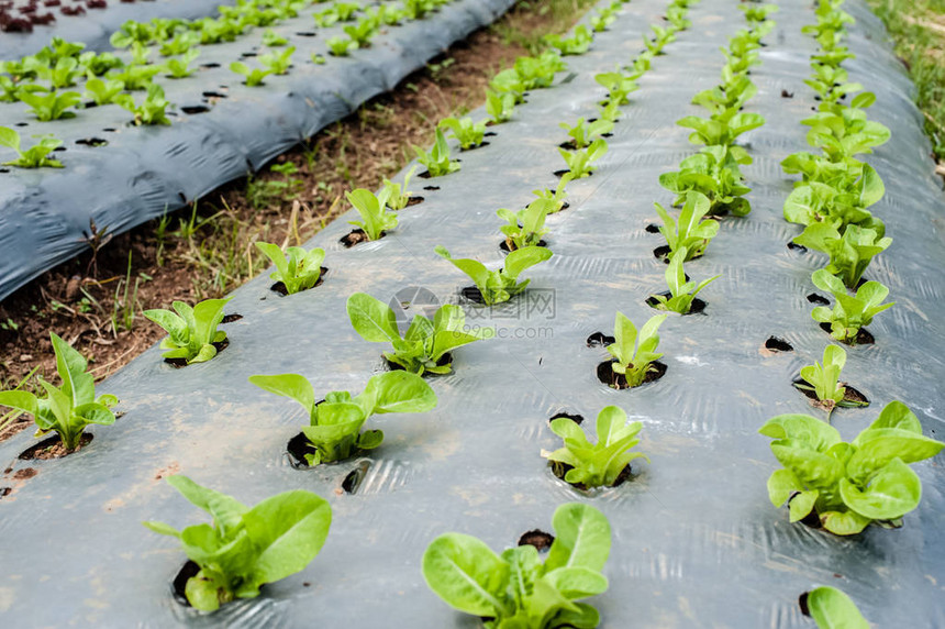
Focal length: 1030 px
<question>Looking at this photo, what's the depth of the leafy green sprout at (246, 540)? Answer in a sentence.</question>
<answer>It's about 84.7 cm away.</answer>
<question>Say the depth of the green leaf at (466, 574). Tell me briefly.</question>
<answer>82.7 cm or so.</answer>
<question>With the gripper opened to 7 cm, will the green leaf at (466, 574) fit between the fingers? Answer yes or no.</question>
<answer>yes</answer>
